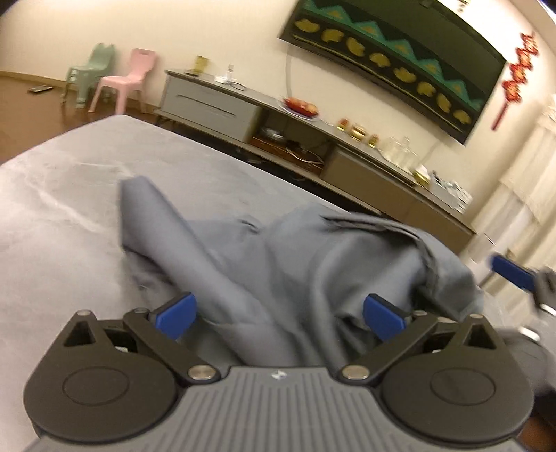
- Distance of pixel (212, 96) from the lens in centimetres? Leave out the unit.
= 136
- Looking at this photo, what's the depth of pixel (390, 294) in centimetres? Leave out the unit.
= 17
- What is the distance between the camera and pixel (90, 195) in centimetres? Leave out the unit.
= 29
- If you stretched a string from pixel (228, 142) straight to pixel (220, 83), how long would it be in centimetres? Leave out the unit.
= 41
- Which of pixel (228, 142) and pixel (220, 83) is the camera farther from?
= pixel (228, 142)
